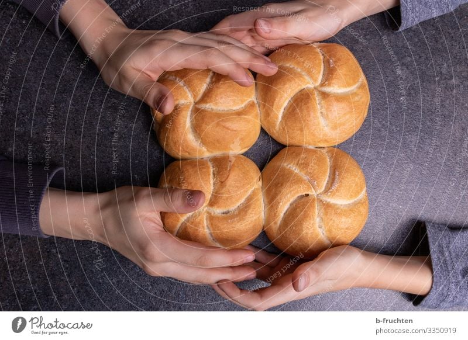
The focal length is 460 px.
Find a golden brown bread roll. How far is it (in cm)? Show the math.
Location: (313, 96)
Edge pixels: (260, 112), (365, 79)
Span in pixels = √((365 − 260)² + (112 − 79)²) = 110 px
Physical span ≈ 9.7 cm
Distance = focal length × physical span ÷ span in pixels = 460 × 9.7 ÷ 110 = 40.6 cm
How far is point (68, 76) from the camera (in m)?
0.450
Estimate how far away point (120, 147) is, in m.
0.450
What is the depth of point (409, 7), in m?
0.431
